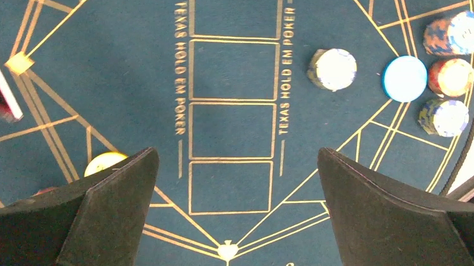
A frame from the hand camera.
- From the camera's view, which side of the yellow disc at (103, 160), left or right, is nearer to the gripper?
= right
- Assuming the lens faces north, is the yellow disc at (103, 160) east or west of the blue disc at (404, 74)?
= west
